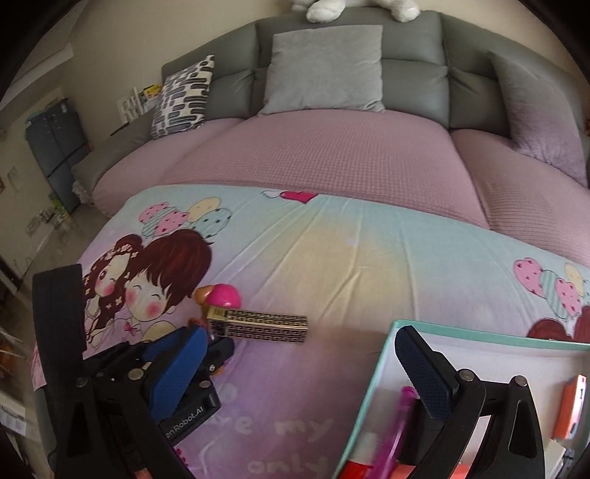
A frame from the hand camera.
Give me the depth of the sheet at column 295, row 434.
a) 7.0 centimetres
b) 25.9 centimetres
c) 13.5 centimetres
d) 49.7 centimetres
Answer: c)
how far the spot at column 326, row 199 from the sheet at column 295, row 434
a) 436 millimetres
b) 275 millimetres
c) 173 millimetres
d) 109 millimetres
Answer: b)
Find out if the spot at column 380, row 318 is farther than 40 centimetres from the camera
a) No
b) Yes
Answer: a)
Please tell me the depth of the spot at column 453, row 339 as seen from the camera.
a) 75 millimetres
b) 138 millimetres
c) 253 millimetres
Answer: b)
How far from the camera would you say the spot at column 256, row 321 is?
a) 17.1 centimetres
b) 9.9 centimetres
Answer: a)
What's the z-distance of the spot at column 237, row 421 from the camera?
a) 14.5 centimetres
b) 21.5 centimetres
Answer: a)
